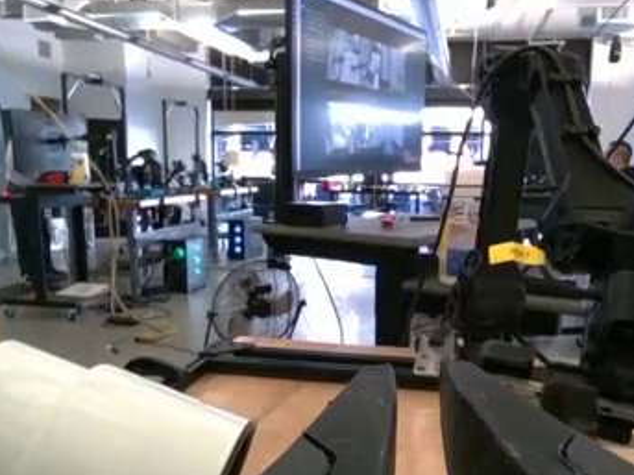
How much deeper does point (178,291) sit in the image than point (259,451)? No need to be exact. Around 4.1 metres
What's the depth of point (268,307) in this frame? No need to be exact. Around 3.5 metres
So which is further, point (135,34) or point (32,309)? Point (135,34)
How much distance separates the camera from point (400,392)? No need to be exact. Around 0.8 metres
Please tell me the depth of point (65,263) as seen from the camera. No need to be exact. Around 4.6 metres
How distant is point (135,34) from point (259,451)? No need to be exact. Around 5.2 metres
